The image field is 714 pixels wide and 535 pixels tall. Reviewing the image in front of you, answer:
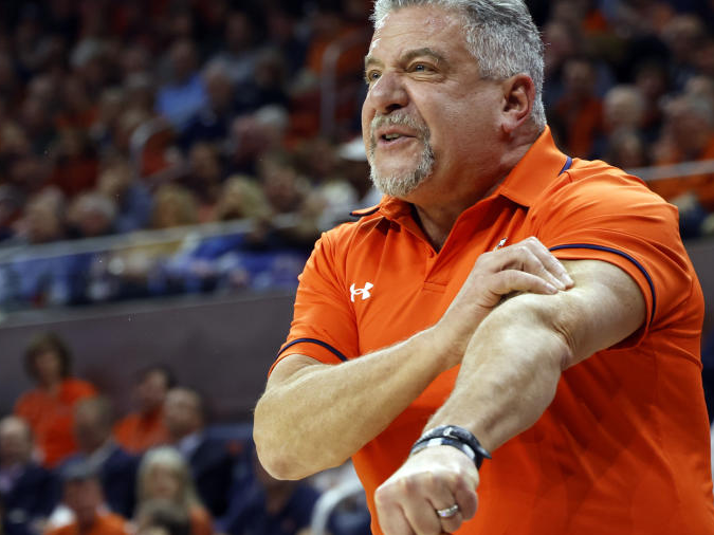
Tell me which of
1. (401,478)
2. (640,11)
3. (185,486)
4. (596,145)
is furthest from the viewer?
(640,11)

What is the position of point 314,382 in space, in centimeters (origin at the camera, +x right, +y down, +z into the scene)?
(-7, 19, 422)

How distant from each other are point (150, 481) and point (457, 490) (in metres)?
10.4

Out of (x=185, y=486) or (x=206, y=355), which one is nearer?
(x=185, y=486)

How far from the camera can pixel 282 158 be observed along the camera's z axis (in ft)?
59.9

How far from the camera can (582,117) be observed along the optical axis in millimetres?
17238

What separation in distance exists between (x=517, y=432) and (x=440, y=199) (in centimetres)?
130

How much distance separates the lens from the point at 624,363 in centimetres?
412

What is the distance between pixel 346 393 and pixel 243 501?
952 centimetres

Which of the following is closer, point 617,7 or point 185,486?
point 185,486

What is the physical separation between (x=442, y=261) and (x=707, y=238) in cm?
1012

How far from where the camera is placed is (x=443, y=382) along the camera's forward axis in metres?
4.27

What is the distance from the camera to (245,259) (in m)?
17.4

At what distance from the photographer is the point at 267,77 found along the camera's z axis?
861 inches

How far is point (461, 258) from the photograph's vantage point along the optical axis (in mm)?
4590

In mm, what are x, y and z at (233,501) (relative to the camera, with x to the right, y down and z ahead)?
(-671, 1270, 14071)

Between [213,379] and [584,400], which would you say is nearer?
[584,400]

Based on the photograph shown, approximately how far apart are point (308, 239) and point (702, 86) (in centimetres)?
264

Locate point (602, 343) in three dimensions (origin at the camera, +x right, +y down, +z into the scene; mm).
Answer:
(358, 110, 3787)

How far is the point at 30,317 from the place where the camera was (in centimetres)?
1906

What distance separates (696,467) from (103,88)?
21924 mm

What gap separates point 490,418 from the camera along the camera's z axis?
3.44 meters

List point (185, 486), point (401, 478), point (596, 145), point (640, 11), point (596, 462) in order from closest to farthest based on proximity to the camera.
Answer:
point (401, 478) → point (596, 462) → point (185, 486) → point (596, 145) → point (640, 11)
